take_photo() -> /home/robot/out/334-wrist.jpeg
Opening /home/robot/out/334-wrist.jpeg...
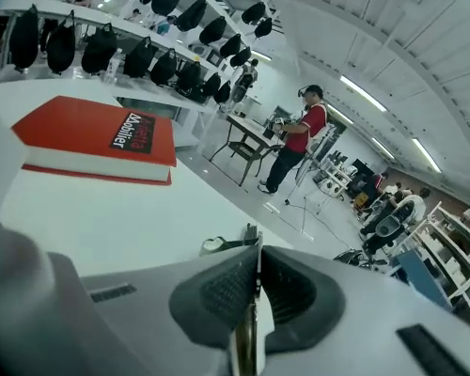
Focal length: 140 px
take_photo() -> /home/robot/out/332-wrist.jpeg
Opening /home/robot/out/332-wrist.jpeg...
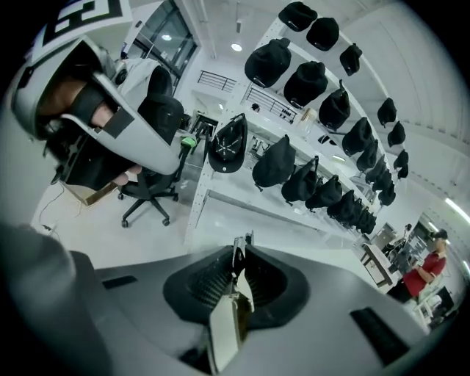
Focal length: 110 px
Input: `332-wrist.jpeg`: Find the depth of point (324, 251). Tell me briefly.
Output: Maybe 1.38 m.
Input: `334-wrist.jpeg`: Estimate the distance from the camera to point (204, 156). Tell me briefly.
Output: 1.96 m from the camera.
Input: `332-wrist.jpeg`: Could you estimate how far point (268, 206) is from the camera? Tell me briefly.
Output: About 0.63 m from the camera.
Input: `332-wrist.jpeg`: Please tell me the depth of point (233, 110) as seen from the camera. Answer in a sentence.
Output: Its depth is about 0.39 m.
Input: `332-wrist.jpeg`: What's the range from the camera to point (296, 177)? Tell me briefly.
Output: Somewhere near 0.50 m.
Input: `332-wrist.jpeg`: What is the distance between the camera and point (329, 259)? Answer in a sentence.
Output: Its depth is about 1.26 m.
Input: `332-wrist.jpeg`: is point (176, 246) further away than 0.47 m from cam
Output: Yes.
